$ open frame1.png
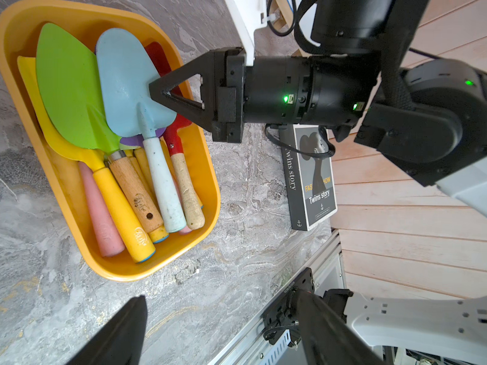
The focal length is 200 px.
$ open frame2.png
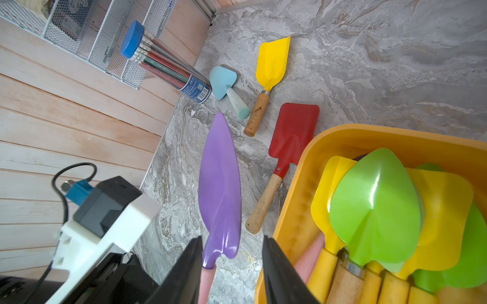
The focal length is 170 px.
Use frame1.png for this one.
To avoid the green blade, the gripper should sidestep right.
